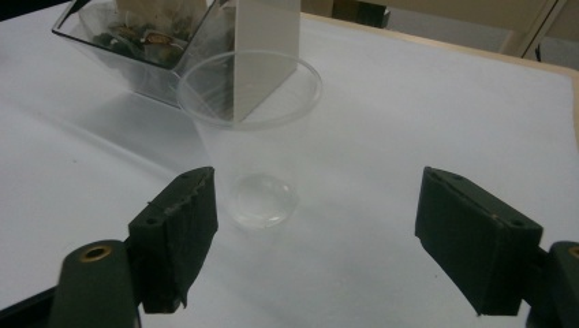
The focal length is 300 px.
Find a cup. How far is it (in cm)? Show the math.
Pixel: (250, 92)
Edge pixels: (225, 207), (257, 50)
Apparent size = √((257 − 225)² + (207 − 50)²) = 160 px
Real size ≈ 10.5 cm
Distance = focal length × real size ÷ apparent size = 300 × 10.5 ÷ 160 = 19.7 cm
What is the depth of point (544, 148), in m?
0.257
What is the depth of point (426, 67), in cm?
34.9
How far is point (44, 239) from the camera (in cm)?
18.8
